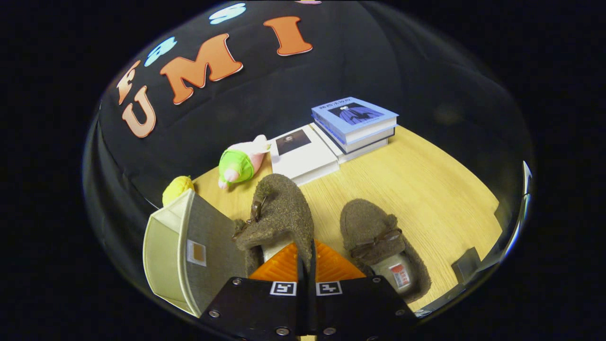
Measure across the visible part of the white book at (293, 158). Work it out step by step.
Physical span ≈ 16.1 cm
Endpoints: (272, 167), (326, 145)
Span in the image = sqrt((326 - 272)^2 + (167 - 145)^2) = 58 px
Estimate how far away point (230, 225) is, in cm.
26.7
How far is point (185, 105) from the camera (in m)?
0.463
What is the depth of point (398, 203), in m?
0.250
